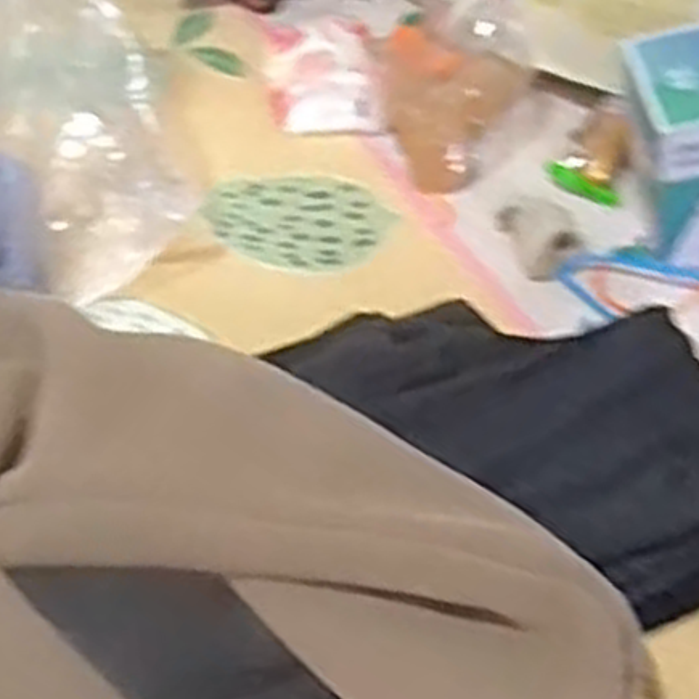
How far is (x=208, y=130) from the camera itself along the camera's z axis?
1015 millimetres

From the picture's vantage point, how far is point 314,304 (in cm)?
92.7

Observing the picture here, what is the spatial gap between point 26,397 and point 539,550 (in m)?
0.336

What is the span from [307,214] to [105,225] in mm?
163

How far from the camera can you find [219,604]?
64.8 centimetres

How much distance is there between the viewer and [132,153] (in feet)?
3.009

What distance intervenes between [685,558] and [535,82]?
1.687ft

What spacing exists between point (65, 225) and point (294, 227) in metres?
0.179

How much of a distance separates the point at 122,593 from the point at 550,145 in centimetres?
57.9

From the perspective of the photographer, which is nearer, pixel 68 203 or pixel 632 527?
pixel 632 527

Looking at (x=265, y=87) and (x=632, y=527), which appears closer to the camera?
(x=632, y=527)

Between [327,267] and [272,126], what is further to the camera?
[272,126]

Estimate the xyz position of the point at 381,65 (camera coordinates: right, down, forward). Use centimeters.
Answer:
(2.8, -24.5, 104.3)

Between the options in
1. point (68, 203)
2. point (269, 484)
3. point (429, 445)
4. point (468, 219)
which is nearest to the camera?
point (269, 484)

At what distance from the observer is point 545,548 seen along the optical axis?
24.76 inches

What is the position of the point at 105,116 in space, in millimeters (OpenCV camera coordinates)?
(-181, -173, 907)

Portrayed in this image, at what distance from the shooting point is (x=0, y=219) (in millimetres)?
857

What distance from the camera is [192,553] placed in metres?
0.656

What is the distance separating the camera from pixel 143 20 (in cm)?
113.7

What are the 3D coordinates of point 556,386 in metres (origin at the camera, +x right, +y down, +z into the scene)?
(0.135, 0.024, 0.781)

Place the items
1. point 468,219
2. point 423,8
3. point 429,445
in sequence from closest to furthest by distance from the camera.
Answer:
point 429,445 < point 468,219 < point 423,8

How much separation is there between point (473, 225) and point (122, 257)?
28.3 centimetres

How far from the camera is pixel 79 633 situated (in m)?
0.660
